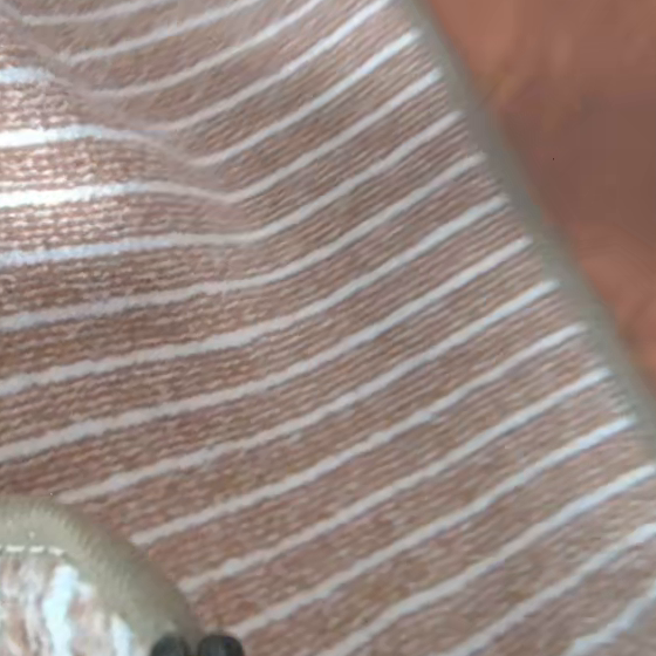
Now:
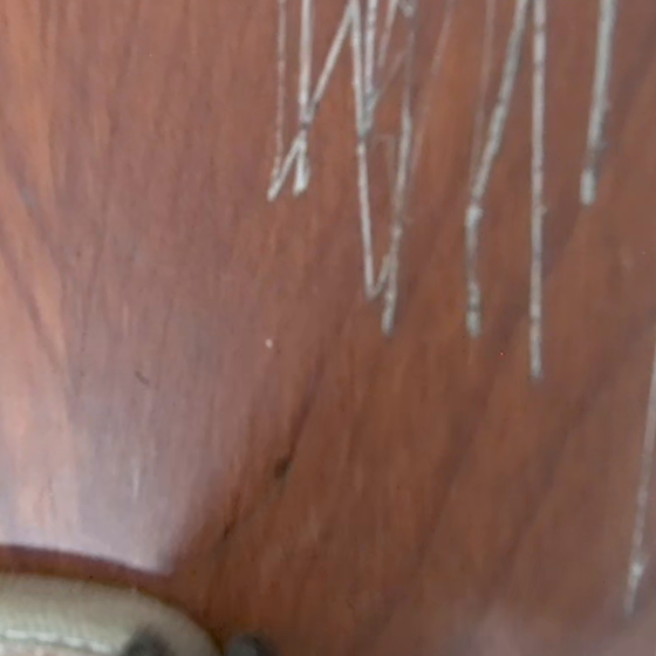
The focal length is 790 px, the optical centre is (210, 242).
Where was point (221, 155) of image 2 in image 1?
out of view
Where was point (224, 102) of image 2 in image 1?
out of view
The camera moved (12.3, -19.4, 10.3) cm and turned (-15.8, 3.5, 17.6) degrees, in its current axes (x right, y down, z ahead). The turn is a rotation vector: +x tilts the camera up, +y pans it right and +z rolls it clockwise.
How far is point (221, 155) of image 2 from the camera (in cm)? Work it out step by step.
In image 1: out of view, so can't triangulate
Depth: about 8.4 cm
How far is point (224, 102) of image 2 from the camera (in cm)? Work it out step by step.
In image 1: out of view, so can't triangulate
Depth: about 8.3 cm
